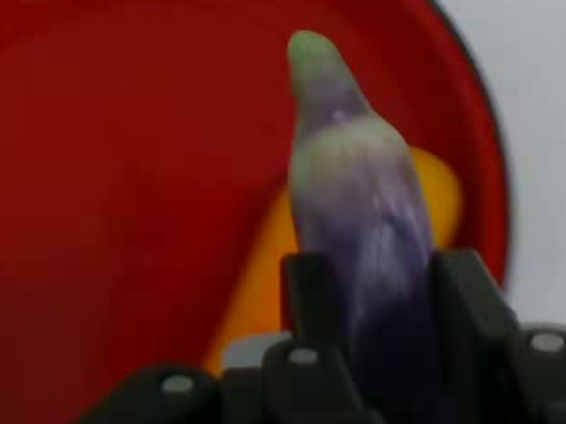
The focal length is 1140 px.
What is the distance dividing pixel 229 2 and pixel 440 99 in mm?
80

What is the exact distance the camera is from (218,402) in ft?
0.475

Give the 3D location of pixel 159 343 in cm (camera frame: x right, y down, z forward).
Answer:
(-4.0, 4.2, 36.8)

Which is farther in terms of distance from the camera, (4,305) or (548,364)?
(4,305)

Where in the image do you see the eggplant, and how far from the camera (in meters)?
(360, 222), 0.192 meters

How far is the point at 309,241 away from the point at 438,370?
0.031 m

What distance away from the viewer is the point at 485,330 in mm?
162

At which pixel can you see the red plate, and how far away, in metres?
[33, 205], 0.375 metres

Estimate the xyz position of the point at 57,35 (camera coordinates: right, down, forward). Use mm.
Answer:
(-77, -61, 387)

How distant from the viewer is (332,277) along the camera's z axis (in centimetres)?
18.4

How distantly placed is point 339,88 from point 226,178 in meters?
0.168

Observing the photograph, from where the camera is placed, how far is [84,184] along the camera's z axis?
1.238 ft

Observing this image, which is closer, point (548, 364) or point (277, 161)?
point (548, 364)

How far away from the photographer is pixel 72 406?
14.22 inches

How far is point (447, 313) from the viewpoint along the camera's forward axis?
0.182m

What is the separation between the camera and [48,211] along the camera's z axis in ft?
1.231

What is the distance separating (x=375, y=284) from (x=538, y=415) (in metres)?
0.058

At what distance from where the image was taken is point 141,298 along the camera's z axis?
371 millimetres
